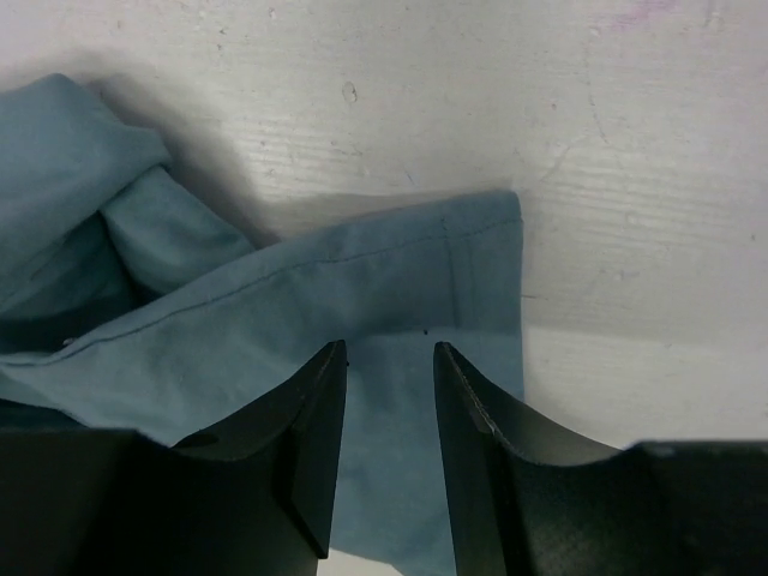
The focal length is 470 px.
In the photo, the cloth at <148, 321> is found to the left of the gripper.
